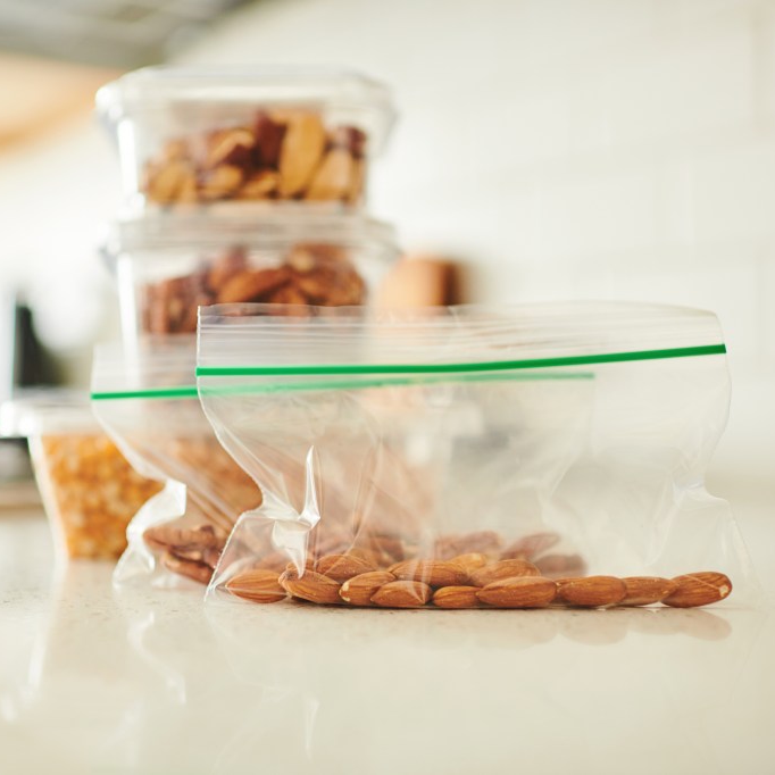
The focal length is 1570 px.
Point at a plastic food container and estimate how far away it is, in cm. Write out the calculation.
Position in the image: (246, 134)
Endpoints: (115, 134), (388, 134)
Size in the image = 388 - 115 = 273 px
Physical size: about 10.7 cm
Distance = focal length * physical size / size in the image = 1570 * 10.7 / 273 = 61.5 cm
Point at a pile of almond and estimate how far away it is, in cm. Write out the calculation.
Position in the image: (469, 586)
Endpoints: (228, 580), (731, 590)
Size in the image = sqrt((731 - 228)^2 + (590 - 580)^2) = 503 px
Physical size: about 15.8 cm
Distance = focal length * physical size / size in the image = 1570 * 15.8 / 503 = 49.3 cm
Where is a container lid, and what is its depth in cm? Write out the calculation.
Position in the image: (249, 228)
Endpoints: (109, 231), (391, 228)
Size in the image = sqrt((391 - 109)^2 + (231 - 228)^2) = 282 px
Physical size: about 11.0 cm
Distance = focal length * physical size / size in the image = 1570 * 11.0 / 282 = 61.2 cm
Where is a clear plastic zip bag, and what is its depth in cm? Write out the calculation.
Position in the image: (473, 457)
Endpoints: (216, 434), (706, 467)
Size in the image = sqrt((706 - 216)^2 + (467 - 434)^2) = 491 px
Physical size: about 15.9 cm
Distance = focal length * physical size / size in the image = 1570 * 15.9 / 491 = 50.8 cm
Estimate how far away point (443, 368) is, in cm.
50.3
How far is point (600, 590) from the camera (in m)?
0.49
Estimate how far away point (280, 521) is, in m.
0.51
